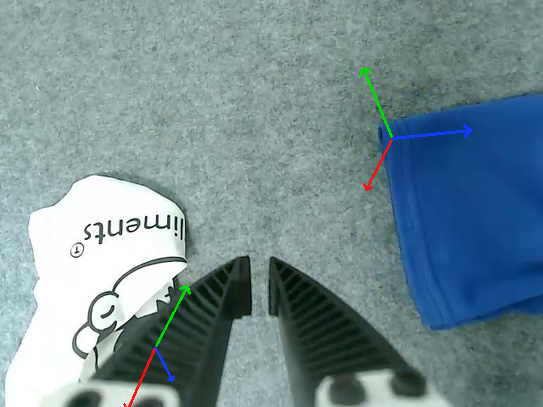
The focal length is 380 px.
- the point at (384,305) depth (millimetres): 280
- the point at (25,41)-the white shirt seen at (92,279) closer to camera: white shirt seen at (92,279)
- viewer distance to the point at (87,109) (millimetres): 341
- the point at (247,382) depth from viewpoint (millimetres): 296
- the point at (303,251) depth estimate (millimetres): 294
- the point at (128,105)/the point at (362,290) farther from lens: point at (128,105)
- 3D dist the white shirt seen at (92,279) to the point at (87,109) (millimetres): 156
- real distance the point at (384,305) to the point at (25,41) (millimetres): 397
